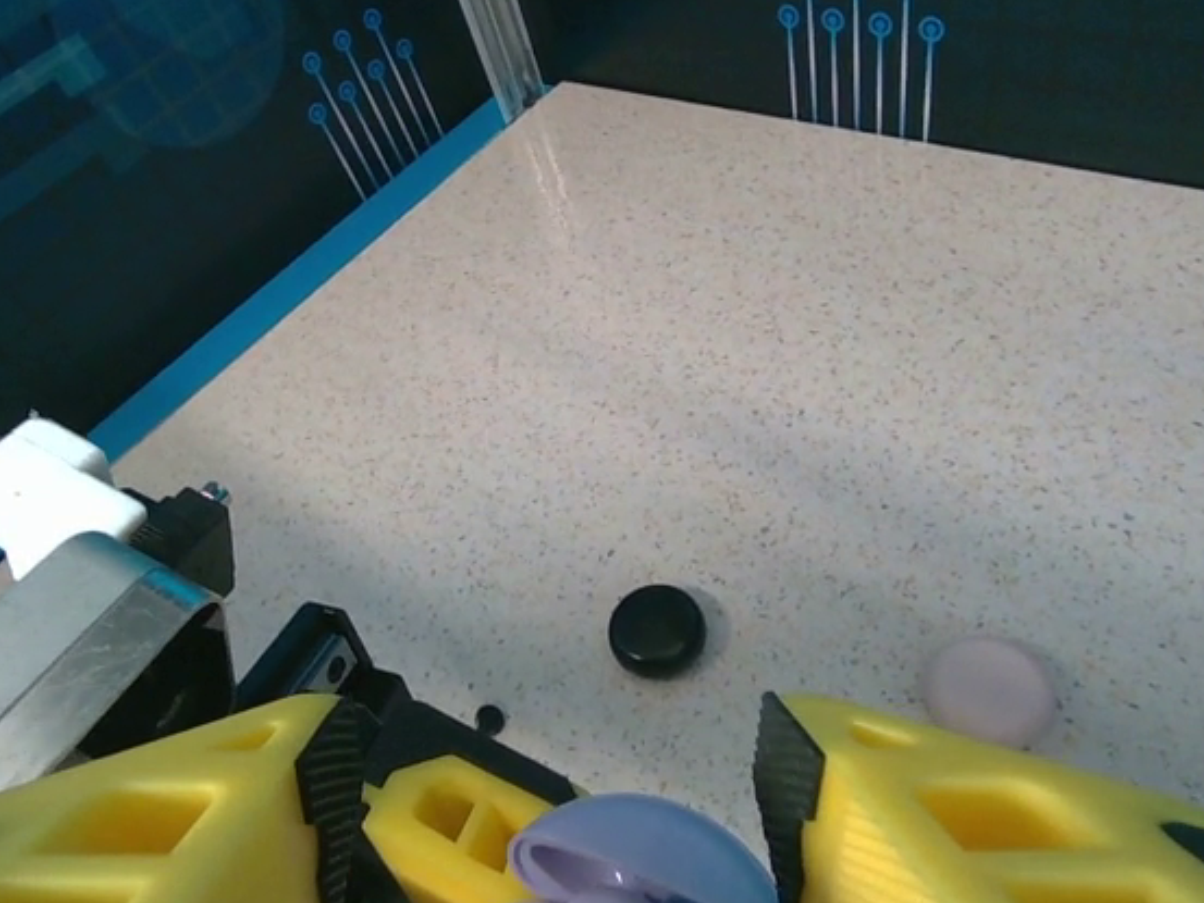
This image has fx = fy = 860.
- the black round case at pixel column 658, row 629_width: 4.8 cm
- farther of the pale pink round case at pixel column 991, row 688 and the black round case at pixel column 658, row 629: the black round case
